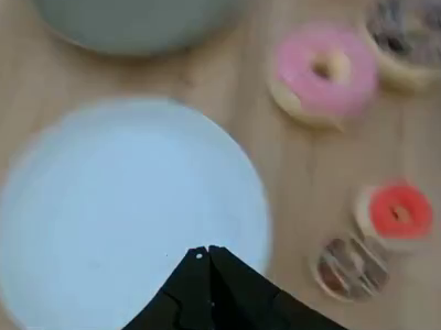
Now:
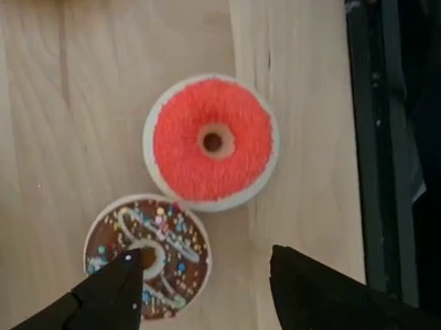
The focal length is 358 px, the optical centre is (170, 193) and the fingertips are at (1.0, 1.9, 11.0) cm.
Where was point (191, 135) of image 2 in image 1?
[388, 208]
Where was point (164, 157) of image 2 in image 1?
[374, 215]
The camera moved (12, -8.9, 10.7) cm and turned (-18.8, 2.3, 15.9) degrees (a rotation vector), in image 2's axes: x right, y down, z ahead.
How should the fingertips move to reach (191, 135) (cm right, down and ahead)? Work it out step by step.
Match in image 1: (388, 208)
Lens distortion: small
With the camera's turn undone = (388, 208) rotated by (18.8, -2.3, -15.9) degrees = (362, 27)
Shift in x = 362 - 191 = 171 px
Pixels from centre = 362 - 170 = 192 px
Depth = (focal length * move right - pixels from centre * move ahead) / shift = (358 * 12 - 192 * 10.7) / 171 = (4296 - 2054.4) / 171 = 2241.6 / 171 = 13.1 cm
Right of the camera = (x - centre x) * depth / focal length = (191 - 170) * 13.1 / 358 = 0.8 cm
Down from the camera = (y - centre y) * depth / focal length = (135 - 193) * 13.1 / 358 = -2.1 cm
From the fingertips = (right, down, depth) - fingertips = (0.8, -2.1, 13.1) - (1.0, 1.9, 11.0) = (-0.2, -4.0, 2.1) cm
Between the fingers? no
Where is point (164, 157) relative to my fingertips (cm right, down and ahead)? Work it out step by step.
Match in image 1: (374, 215)
Lens distortion: small
With the camera's turn undone = (374, 215) rotated by (18.8, -2.3, -15.9) degrees = (349, 39)
Shift in x = 349 - 164 = 185 px
Pixels from centre = 349 - 170 = 179 px
Depth = (focal length * move right - pixels from centre * move ahead) / shift = (358 * 12 - 179 * 10.7) / 185 = (4296 - 1915.3) / 185 = 2380.7 / 185 = 12.9 cm
Right of the camera = (x - centre x) * depth / focal length = (164 - 170) * 12.9 / 358 = -0.2 cm
Down from the camera = (y - centre y) * depth / focal length = (157 - 193) * 12.9 / 358 = -1.3 cm
From the fingertips = (right, down, depth) - fingertips = (-0.2, -1.3, 12.9) - (1.0, 1.9, 11.0) = (-1.2, -3.2, 1.9) cm
Between the fingers? no
